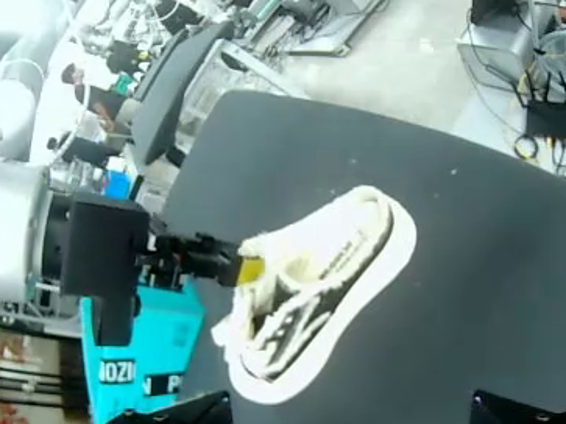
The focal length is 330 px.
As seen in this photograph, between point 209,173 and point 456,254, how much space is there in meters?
0.53

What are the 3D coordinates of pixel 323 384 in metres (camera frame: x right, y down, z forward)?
(0.037, 0.173, 0.299)

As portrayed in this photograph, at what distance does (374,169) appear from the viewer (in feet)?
1.13

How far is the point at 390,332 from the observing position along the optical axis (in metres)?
0.27

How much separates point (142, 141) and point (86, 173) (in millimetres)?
3727

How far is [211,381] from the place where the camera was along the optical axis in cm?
45.2

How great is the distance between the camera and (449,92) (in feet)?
3.74

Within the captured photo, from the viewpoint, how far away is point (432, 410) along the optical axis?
209 mm

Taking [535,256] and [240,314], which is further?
[240,314]

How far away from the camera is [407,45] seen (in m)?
1.43

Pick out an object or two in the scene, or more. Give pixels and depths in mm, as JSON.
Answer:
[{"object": "shoe", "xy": [311, 292], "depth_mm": 239}]

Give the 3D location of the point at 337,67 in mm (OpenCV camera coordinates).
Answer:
(270, -844, 1760)

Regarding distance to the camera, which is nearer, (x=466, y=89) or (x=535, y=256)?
(x=535, y=256)

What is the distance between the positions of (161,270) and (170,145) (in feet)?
4.07

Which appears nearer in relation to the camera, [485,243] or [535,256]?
[535,256]

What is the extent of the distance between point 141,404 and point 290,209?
43.9cm

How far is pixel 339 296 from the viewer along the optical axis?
0.26 meters

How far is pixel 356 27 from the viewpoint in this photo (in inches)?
67.09
